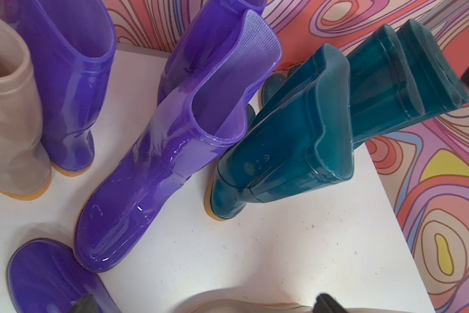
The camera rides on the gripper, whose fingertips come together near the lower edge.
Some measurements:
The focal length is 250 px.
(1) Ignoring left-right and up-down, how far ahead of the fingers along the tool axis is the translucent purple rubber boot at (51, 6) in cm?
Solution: 13.1 centimetres.
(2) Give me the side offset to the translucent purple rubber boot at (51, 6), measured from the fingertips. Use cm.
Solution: Left by 10.1 centimetres.
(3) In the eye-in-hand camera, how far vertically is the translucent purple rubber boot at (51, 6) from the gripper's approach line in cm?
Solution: Up by 10.0 centimetres.
